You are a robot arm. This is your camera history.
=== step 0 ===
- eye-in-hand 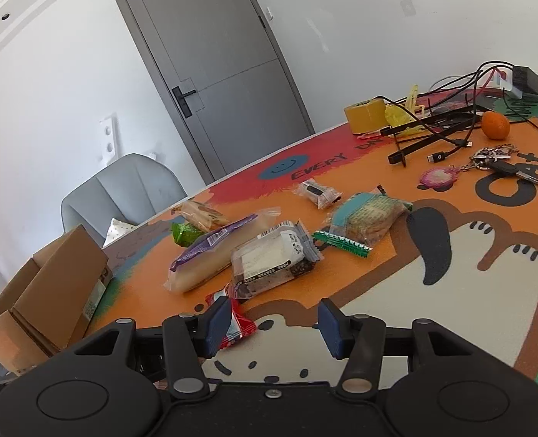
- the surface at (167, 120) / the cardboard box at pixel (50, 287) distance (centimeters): 175.2
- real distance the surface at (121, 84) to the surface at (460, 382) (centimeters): 210.9
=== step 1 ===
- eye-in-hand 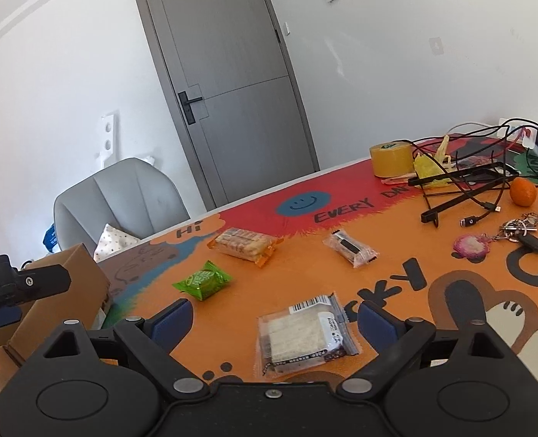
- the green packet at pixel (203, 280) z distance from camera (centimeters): 30.7
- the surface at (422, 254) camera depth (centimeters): 27.2
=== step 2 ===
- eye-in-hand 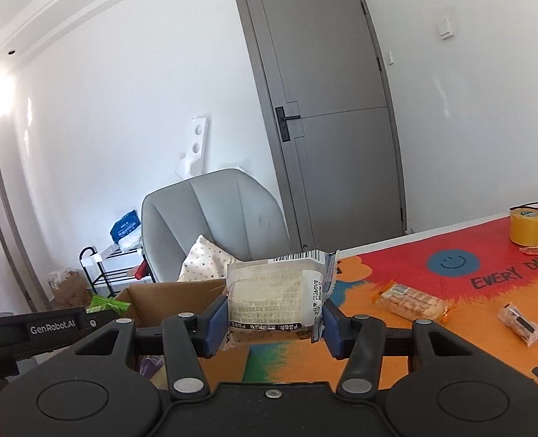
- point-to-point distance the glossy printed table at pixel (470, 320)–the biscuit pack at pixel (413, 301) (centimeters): 8.1
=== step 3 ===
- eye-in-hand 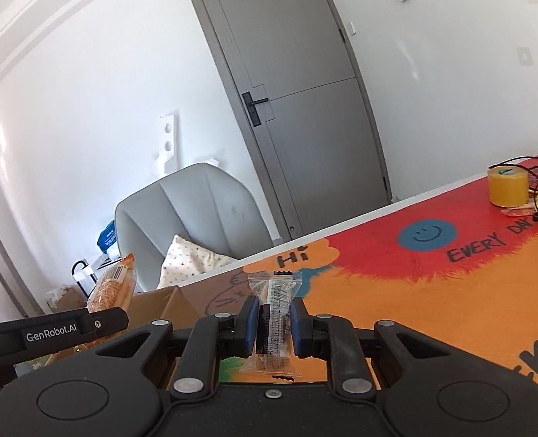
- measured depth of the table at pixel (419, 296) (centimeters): 28.5
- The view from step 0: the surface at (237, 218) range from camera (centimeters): 38.7
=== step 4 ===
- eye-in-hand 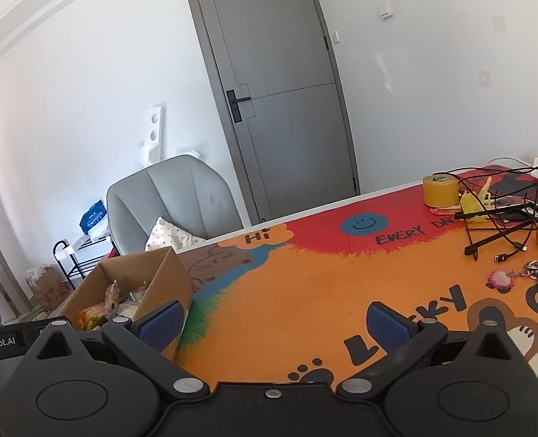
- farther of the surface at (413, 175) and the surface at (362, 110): surface at (362, 110)
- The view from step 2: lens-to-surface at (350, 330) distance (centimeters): 9.3
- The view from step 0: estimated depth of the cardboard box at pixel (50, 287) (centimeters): 25.8
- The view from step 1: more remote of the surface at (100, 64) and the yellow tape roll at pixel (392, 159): surface at (100, 64)
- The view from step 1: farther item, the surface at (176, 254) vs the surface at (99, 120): surface at (99, 120)
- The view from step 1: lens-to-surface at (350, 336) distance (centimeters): 19.6
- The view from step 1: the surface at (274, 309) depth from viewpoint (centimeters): 27.0
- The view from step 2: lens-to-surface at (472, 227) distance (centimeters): 48.1
